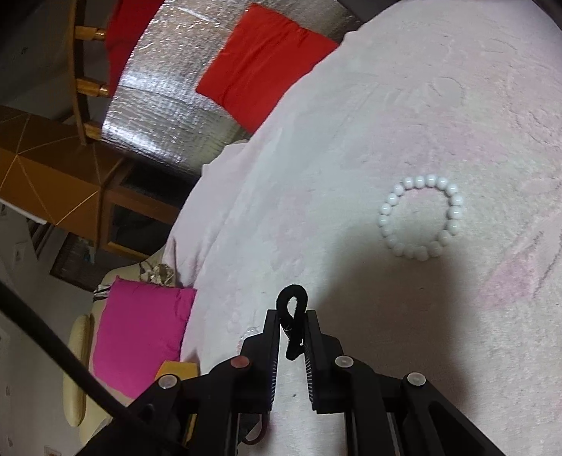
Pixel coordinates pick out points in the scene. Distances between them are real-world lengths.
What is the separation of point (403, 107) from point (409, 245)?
0.14 metres

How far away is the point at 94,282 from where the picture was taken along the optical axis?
11.123 feet

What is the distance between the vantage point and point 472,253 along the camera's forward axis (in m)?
0.10

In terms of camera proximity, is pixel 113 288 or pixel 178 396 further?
pixel 113 288

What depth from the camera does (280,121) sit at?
0.47 meters

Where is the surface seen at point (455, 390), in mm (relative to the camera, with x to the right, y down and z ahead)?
(93, 83, 76)

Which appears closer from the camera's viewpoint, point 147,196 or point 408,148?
point 408,148

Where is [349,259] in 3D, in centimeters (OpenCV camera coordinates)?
(5.5, 2.5, 18.3)

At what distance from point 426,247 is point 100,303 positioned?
46.94 inches

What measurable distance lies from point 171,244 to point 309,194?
1.821 ft

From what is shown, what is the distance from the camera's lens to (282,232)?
0.937ft

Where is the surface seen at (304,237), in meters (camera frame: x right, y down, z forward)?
(0.025, 0.010, 0.245)

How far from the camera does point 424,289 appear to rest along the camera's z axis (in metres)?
0.12

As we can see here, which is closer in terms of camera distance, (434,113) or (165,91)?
(434,113)

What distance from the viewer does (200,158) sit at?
0.98m

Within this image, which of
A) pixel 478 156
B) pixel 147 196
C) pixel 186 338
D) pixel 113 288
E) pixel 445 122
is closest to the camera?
pixel 478 156

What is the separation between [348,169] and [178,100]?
0.84m

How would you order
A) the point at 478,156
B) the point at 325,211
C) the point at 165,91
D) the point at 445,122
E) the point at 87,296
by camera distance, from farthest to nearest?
1. the point at 87,296
2. the point at 165,91
3. the point at 325,211
4. the point at 445,122
5. the point at 478,156

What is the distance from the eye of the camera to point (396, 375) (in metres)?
0.11

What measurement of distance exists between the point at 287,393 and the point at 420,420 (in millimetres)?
176

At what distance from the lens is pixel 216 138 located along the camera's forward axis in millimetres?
921

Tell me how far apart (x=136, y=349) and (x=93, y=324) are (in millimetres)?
486

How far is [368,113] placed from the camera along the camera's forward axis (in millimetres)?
230
